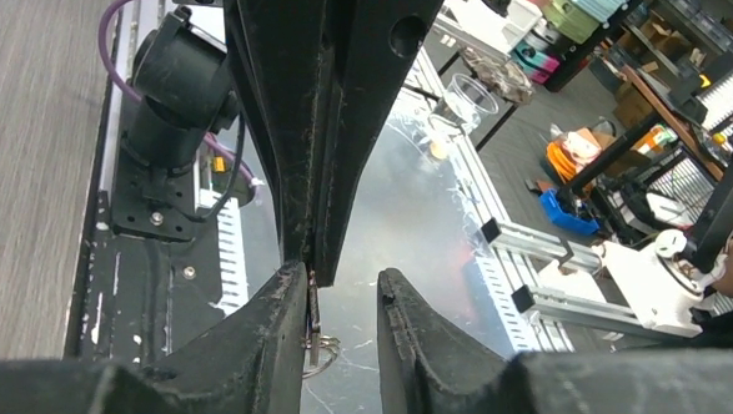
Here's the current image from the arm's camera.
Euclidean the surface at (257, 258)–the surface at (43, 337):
19.3 centimeters.
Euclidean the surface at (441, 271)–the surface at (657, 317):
39.6 centimeters.
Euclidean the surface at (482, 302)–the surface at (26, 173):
50.0 centimeters.
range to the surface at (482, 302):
66.3 centimeters.
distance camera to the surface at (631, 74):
288.5 centimeters.
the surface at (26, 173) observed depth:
41.5 centimeters.
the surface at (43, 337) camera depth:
34.4 centimeters.
